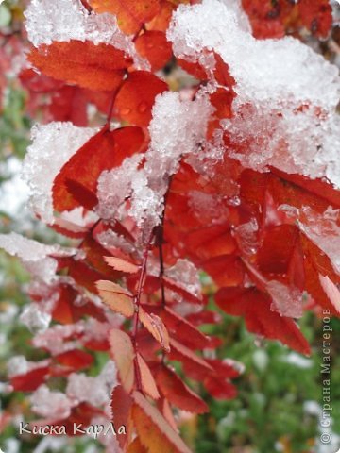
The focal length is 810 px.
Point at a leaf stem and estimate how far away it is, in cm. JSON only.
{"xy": [136, 312], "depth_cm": 20.2}
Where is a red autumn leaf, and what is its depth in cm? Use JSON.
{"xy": [82, 63], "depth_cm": 21.7}
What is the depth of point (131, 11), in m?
0.23
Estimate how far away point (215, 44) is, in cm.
21.5
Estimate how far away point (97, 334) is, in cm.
30.7
